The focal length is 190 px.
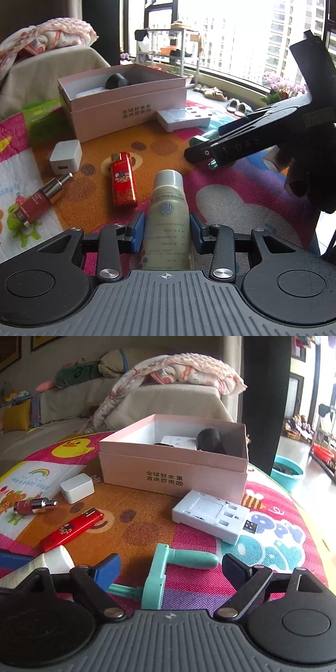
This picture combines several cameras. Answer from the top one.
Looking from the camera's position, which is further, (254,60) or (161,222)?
(254,60)

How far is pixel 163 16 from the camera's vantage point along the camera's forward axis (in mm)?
2265

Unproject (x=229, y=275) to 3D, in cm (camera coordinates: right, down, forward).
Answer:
(2.3, 3.9, 6.0)

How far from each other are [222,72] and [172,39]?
884 millimetres

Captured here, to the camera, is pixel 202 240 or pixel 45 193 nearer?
pixel 202 240

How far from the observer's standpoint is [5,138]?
0.28 meters

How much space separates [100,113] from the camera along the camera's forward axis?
0.835 ft

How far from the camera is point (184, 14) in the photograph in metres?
2.05

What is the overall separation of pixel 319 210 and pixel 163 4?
122.30 inches

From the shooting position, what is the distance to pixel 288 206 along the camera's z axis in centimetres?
18.3

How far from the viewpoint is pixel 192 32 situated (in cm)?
183.6

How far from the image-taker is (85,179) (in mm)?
206

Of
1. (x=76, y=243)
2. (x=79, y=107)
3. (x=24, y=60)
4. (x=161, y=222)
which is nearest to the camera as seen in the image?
(x=76, y=243)

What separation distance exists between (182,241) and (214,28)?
2690 mm

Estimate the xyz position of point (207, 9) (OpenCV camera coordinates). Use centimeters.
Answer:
(52.5, -208.1, 185.5)

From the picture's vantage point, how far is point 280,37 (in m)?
1.57

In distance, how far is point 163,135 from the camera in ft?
0.94

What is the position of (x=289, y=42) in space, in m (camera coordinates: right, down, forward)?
(1.385, -1.435, 1.537)

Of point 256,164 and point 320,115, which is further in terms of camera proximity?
point 256,164

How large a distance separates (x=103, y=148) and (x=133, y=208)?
0.11 metres

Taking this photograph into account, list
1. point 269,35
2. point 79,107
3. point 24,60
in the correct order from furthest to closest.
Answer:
1. point 269,35
2. point 24,60
3. point 79,107

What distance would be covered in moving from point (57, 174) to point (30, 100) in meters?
0.35

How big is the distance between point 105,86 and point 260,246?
442mm
